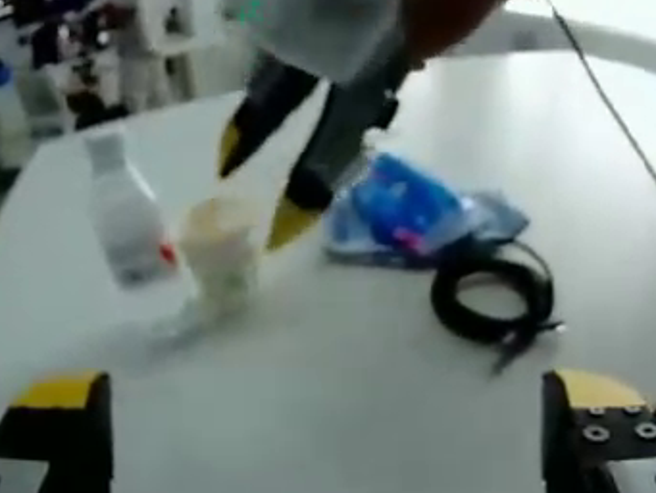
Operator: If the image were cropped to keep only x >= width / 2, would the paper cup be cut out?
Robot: Yes
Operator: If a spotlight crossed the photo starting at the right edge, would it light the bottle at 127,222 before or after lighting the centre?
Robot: After
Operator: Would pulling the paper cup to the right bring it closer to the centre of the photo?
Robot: Yes
